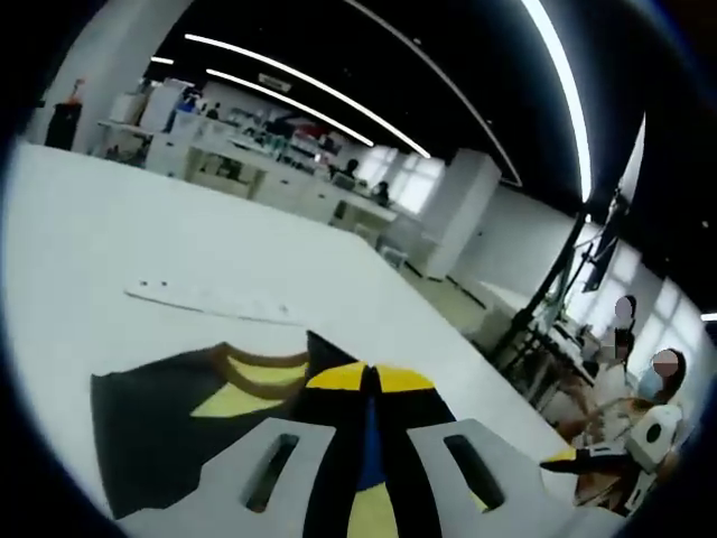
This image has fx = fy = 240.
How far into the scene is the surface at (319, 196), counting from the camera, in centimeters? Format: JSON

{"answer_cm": 224.1}

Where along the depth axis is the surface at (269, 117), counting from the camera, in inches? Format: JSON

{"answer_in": 203.0}

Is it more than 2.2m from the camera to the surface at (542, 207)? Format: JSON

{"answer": true}

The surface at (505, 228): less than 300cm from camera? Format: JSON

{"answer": false}

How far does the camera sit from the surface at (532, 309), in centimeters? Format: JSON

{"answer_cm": 63.9}

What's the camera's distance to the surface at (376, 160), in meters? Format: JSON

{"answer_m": 6.019}

